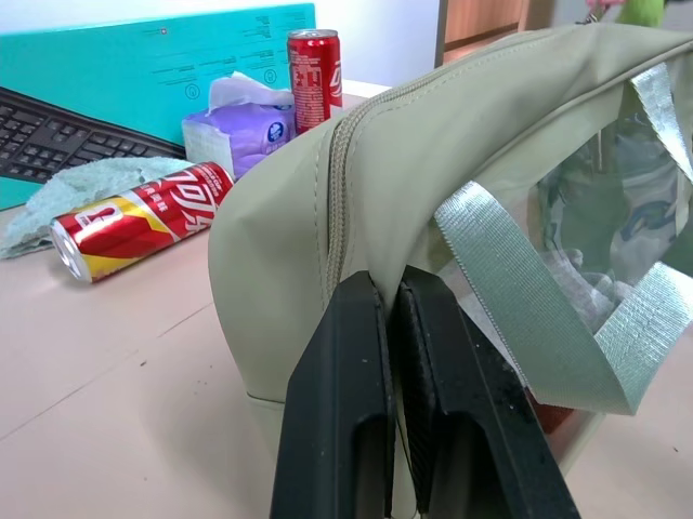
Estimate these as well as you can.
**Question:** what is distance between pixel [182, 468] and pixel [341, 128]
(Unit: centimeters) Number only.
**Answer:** 18.5

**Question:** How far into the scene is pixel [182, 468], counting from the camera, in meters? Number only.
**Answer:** 0.206

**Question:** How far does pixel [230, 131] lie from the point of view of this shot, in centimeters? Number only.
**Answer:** 43.8

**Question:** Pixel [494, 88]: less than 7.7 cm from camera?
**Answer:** no

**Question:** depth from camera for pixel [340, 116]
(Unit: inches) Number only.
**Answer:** 4.5

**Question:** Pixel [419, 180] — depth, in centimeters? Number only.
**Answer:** 9.8

